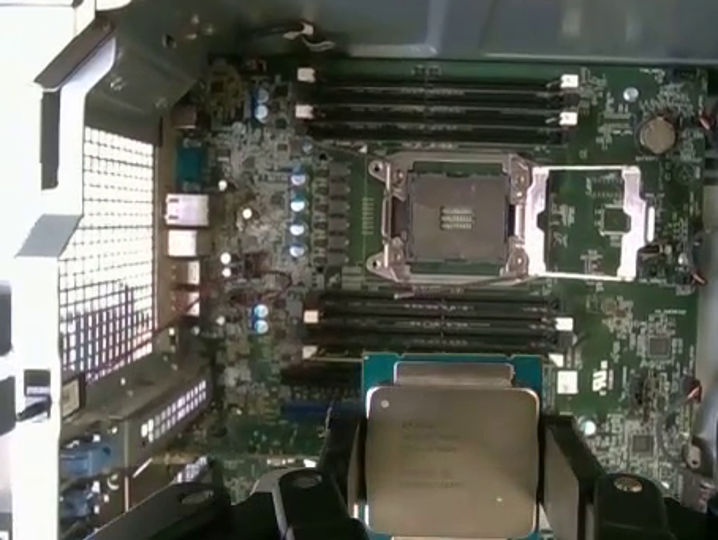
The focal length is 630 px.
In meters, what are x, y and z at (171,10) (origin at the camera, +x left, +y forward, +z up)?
(0.080, 0.269, 0.111)

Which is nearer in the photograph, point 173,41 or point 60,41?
point 60,41

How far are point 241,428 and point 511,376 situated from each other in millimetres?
218

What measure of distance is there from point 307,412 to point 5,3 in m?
0.25

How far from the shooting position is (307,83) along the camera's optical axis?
351mm

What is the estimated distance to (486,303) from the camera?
36.2 centimetres

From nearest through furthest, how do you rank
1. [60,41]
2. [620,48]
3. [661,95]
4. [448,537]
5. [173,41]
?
[448,537]
[60,41]
[173,41]
[620,48]
[661,95]

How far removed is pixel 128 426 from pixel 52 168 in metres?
0.11

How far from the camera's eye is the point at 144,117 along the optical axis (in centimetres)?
31.4

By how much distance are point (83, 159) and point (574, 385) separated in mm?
285

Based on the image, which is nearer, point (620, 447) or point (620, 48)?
point (620, 48)

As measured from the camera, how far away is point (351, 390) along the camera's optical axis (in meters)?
0.38

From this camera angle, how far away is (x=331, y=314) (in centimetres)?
36.4

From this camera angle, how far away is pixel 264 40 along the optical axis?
0.33m

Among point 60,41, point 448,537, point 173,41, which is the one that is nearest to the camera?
point 448,537

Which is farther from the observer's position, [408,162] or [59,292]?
[408,162]

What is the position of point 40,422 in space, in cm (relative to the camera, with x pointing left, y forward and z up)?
(11.5, 23.5, -5.5)

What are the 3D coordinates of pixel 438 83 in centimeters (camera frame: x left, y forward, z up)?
(-4.6, 35.3, 10.7)

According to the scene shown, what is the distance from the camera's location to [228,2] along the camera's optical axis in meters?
0.27

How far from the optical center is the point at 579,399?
365 mm

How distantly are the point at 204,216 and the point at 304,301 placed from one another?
7.2cm

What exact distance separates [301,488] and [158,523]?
0.02 metres

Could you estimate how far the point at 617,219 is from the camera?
1.159 feet
